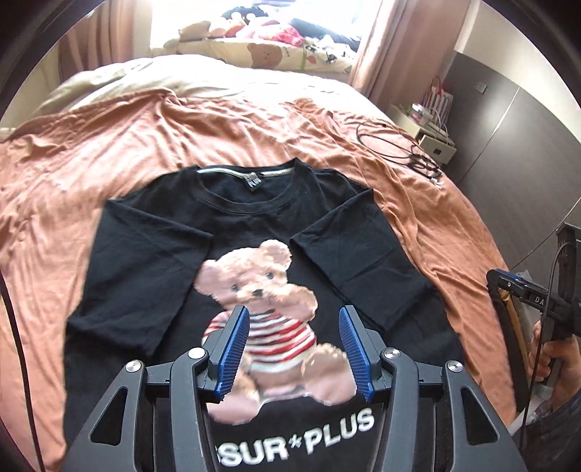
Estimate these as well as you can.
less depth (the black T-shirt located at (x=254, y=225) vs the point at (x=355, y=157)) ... the black T-shirt located at (x=254, y=225)
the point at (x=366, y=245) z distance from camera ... 35.1 centimeters
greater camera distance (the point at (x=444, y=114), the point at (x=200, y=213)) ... the point at (x=444, y=114)
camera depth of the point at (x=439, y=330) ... 28.1 centimeters
